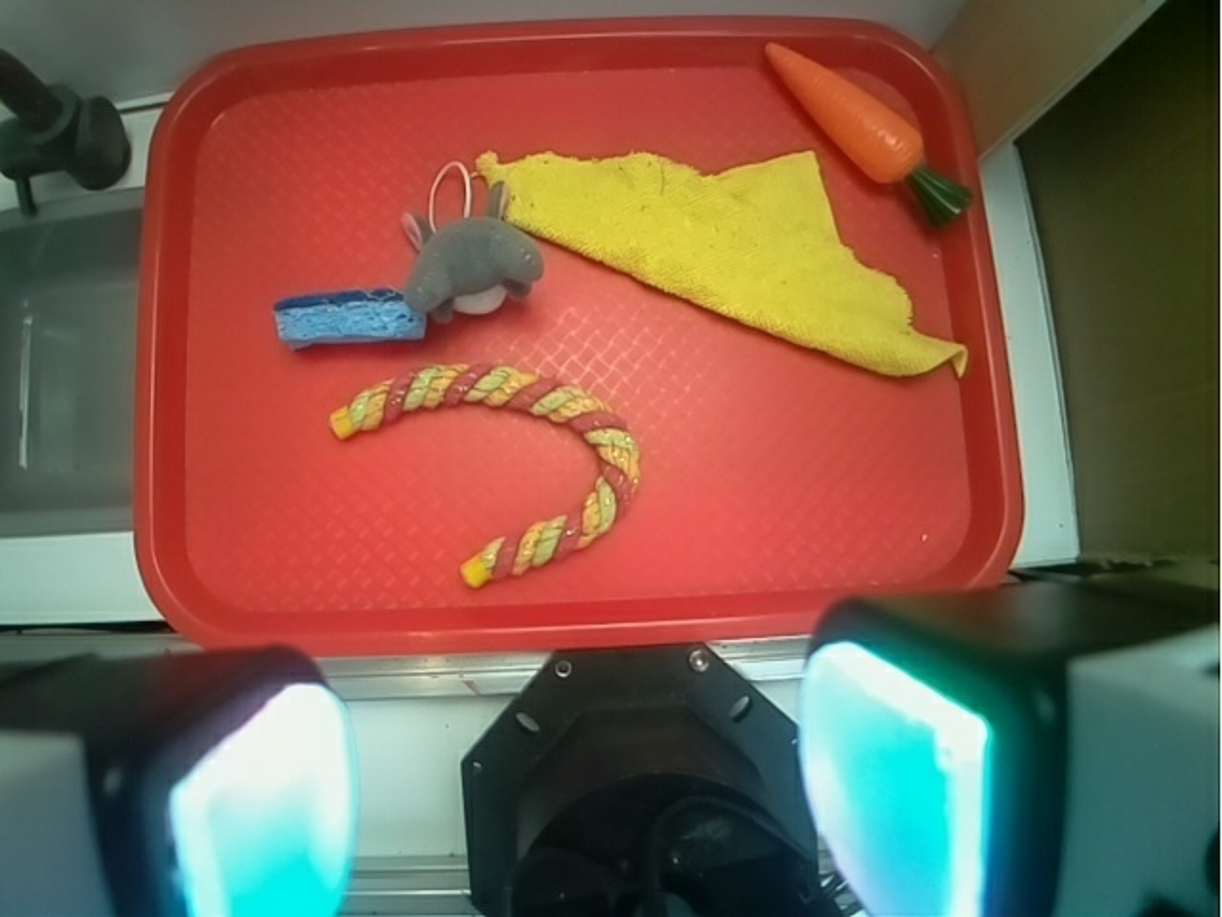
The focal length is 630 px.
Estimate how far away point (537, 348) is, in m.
0.291
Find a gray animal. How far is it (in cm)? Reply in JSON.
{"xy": [472, 264], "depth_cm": 25.4}
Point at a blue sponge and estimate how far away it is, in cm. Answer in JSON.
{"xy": [348, 318], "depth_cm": 27.4}
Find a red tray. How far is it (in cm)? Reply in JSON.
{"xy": [212, 575], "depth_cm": 28.1}
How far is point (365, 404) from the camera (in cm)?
28.0
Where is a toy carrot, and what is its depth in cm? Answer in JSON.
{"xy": [860, 119], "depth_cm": 29.0}
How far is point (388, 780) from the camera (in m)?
0.277
